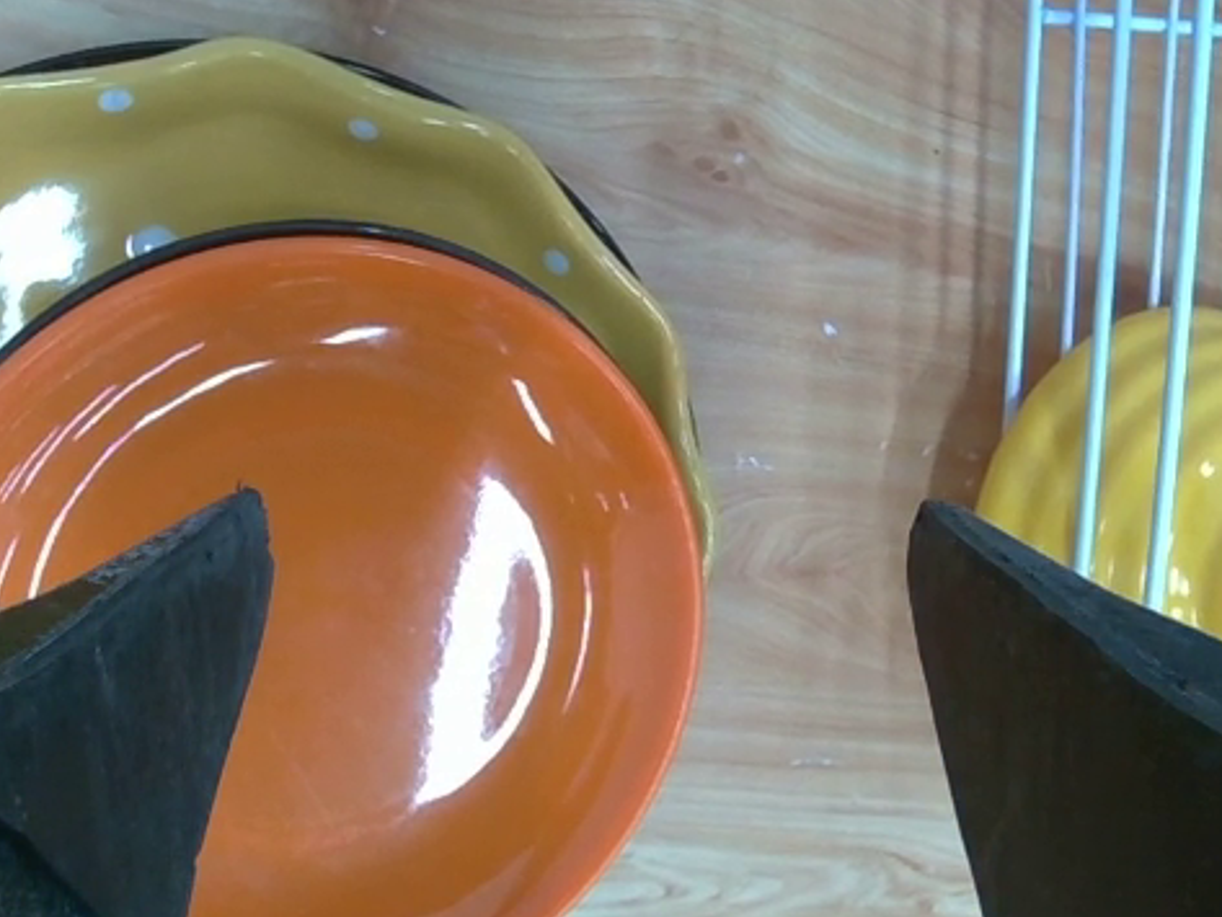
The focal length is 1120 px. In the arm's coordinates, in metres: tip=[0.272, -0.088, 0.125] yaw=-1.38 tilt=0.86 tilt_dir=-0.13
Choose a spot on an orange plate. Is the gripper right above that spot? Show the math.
Orange plate: at (339, 373)
Where the gripper would land: (460, 446)
Error right in the image ≈ -0.023 m
Error up in the image ≈ 0.016 m
Image right, in the arm's axes = (cos(yaw), sin(yaw)) = (cos(-1.38), sin(-1.38)) = (0.190, -0.982)
Image up, in the arm's axes = (-sin(yaw), cos(yaw)) = (0.982, 0.190)
Move = error right × image right + error up × image up = -0.023 × (0.190, -0.982) + 0.016 × (0.982, 0.190) = (0.011, 0.026) m
New position = tip + move = (0.272, -0.088) + (0.011, 0.026) = (0.283, -0.062) m
Length of the move = √(0.011² + 0.026²) = 0.028 m
Lined up (within 0.02 m)? 0.028 ≥ 0.02, so no
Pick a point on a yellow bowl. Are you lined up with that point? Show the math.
Yellow bowl: at (1032, 489)
Where the gripper would land: (460, 446)
Error right in the image ≈ 0.144 m
Error up in the image ≈ -0.017 m
Image right, in the arm's axes = (cos(yaw), sin(yaw)) = (cos(-1.38), sin(-1.38)) = (0.190, -0.982)
Image up, in the arm's axes = (-sin(yaw), cos(yaw)) = (0.982, 0.190)
Move = error right × image right + error up × image up = 0.144 × (0.190, -0.982) + (-0.017) × (0.982, 0.190) = (0.011, -0.145) m
New position = tip + move = (0.272, -0.088) + (0.011, -0.145) = (0.283, -0.233) m
Length of the move = √(0.011² + (-0.145)²) = 0.145 m
Lined up (within 0.02 m)? 0.145 ≥ 0.02, so no
